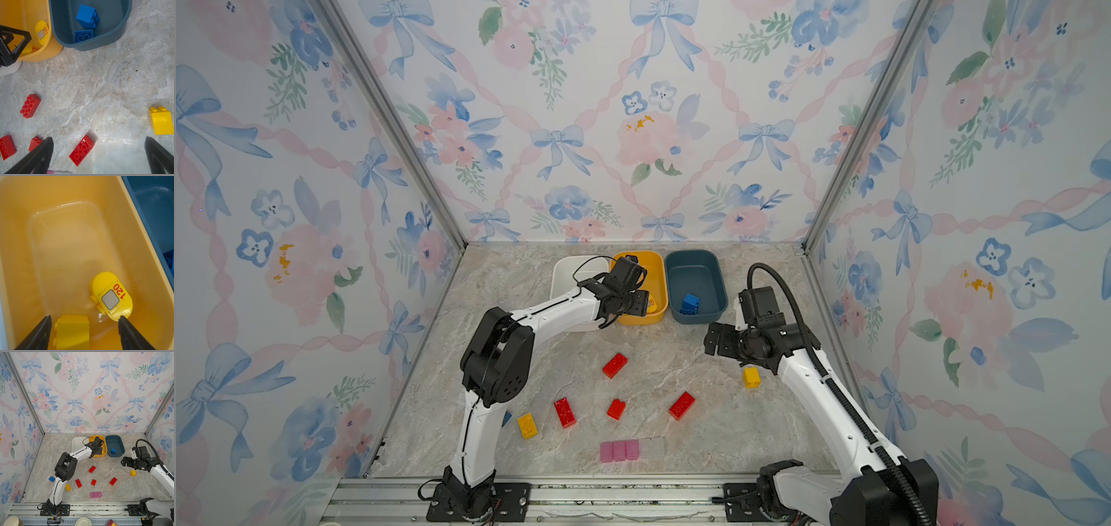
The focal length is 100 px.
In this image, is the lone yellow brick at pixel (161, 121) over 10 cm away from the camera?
yep
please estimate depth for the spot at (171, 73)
about 18.1 cm
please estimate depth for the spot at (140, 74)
about 20.5 cm
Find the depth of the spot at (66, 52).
about 28.4 cm
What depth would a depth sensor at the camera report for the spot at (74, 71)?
about 27.4 cm
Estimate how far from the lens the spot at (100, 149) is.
about 24.3 cm
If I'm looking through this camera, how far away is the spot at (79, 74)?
about 26.8 cm
